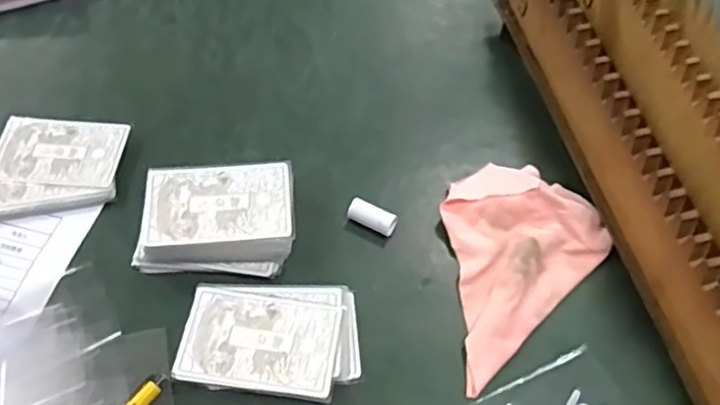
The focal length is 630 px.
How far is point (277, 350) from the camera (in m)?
0.355
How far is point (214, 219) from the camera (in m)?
0.376
